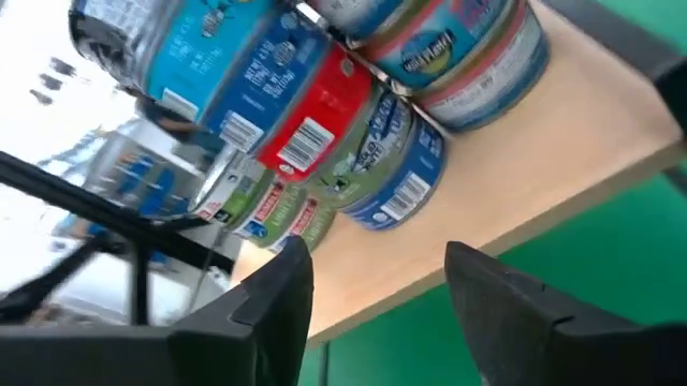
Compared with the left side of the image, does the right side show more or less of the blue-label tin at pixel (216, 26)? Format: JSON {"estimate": "less"}
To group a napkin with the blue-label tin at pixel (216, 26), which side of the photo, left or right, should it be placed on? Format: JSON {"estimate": "left"}
